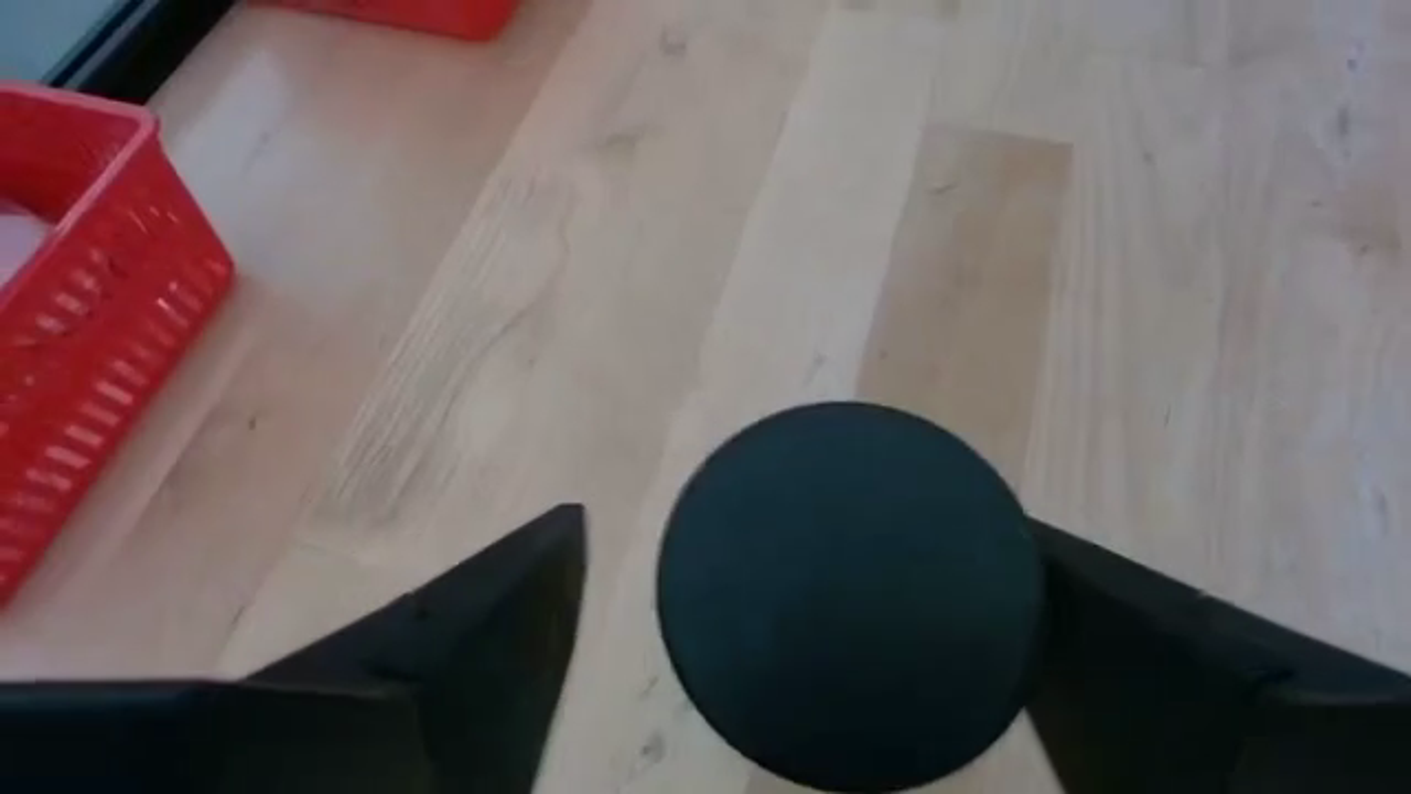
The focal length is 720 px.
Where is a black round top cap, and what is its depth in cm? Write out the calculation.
Location: (849, 570)
Edges: (658, 597), (1041, 597)
Size in the image = 1041 - 658 = 383 px
Real size ≈ 4.3 cm
Distance = focal length × real size / size in the image = 720 × 4.3 / 383 = 8.1 cm
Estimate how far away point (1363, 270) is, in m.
0.204
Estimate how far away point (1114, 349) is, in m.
0.200
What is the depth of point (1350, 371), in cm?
19.1
